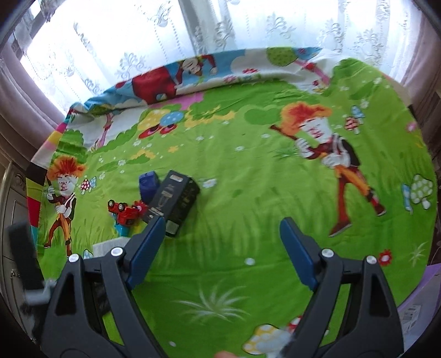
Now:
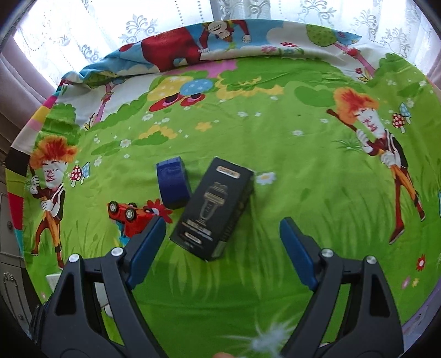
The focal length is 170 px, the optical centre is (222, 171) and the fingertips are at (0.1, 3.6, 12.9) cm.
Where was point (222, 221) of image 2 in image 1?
[170, 208]
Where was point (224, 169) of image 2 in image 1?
[175, 176]
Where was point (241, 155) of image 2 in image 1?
[193, 168]
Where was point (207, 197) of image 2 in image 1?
[163, 194]
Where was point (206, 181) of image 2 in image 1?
[163, 184]
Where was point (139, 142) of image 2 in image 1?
[130, 162]
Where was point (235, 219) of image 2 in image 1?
[183, 209]
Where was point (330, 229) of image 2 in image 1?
[258, 220]
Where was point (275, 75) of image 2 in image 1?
[232, 102]
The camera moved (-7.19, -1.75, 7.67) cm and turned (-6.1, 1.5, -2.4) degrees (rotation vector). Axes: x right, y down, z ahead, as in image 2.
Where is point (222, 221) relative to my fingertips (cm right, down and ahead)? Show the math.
In image 1: (170, 208)
Lens distortion: too large to triangulate
Estimated depth ≈ 12.5 cm
Right of the camera = (x − centre x) × depth ÷ focal length = (222 − 222) × 12.5 ÷ 170 = 0.0 cm
Down from the camera = (y − centre y) × depth ÷ focal length = (221 − 171) × 12.5 ÷ 170 = 3.7 cm
From the fingertips = (right, down, depth) − fingertips = (0.0, 3.7, 12.5) − (0.1, 3.6, 12.9) = (-0.1, 0.1, -0.4) cm
Between the fingers? yes
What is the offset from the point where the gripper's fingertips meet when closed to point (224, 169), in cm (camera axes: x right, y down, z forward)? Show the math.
In image 1: (175, 176)
Lens distortion: small
With the camera's turn undone = (175, 176) rotated by (6.1, -1.5, 2.4) degrees = (170, 156)
Parallax in x = 170 − 224 = -54 px
Pixels from centre = 170 − 222 = -52 px
Depth = (focal length × move right − pixels from centre × move ahead) ÷ parallax = (170 × (-7.19) − (-52) × 7.67) ÷ (-54) = (-1222.3 − (-398.84)) ÷ (-54) = -823.46 ÷ (-54) = 15.2 cm
Right of the camera = (x − centre x) × depth ÷ focal length = (224 − 222) × 15.2 ÷ 170 = 0.2 cm
Down from the camera = (y − centre y) × depth ÷ focal length = (169 − 171) × 15.2 ÷ 170 = -0.2 cm
From the fingertips = (right, down, depth) − fingertips = (0.2, -0.2, 15.2) − (0.1, 3.6, 12.9) = (0.1, -3.8, 2.3) cm
Between the fingers? no
